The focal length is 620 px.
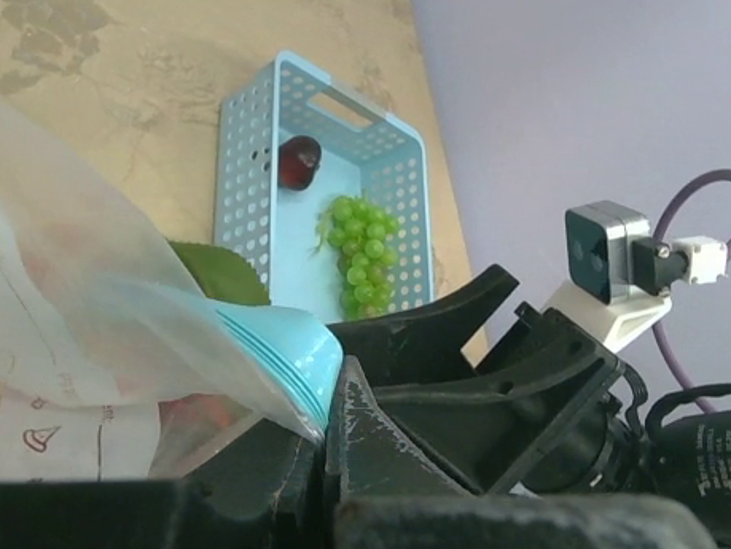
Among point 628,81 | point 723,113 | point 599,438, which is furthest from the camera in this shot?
point 628,81

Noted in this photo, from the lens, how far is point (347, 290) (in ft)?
2.017

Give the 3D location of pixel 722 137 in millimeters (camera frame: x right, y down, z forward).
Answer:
(403, -155, 691)

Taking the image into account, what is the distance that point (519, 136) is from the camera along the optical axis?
83.2cm

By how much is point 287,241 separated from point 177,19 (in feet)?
0.700

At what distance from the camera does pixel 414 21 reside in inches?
33.86

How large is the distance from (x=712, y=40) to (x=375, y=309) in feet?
1.613

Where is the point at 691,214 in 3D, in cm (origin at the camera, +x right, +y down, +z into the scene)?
(38.2, -7.1, 71.8)

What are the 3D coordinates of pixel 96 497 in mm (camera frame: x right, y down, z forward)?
(-14, 12, 33)

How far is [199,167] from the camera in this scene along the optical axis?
0.514 metres

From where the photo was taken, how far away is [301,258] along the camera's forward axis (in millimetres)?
587

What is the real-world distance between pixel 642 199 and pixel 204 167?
523mm

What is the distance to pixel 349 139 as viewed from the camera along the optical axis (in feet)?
2.049

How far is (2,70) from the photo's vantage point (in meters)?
0.401

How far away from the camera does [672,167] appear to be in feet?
2.376

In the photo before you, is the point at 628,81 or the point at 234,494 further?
the point at 628,81

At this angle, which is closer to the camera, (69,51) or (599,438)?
(599,438)

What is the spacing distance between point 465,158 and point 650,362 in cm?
36.5

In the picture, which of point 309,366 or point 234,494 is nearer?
point 234,494

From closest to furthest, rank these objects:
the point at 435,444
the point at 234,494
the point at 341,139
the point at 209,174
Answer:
the point at 234,494, the point at 435,444, the point at 209,174, the point at 341,139

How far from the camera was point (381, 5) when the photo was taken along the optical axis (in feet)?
2.625

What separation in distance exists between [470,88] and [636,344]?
0.410m

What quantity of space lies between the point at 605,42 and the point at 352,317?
1.549ft
